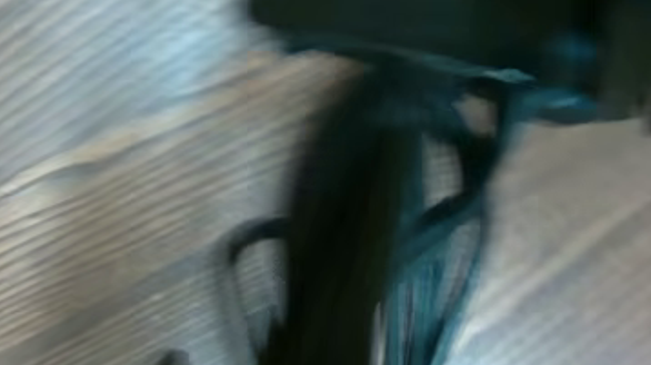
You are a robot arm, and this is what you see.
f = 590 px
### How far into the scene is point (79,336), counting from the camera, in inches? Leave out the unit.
11.0

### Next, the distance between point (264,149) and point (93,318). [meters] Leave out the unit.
0.119

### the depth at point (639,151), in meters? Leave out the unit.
0.338

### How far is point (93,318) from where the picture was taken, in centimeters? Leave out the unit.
28.0

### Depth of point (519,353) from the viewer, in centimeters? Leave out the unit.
33.2

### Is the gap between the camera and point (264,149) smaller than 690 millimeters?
Yes

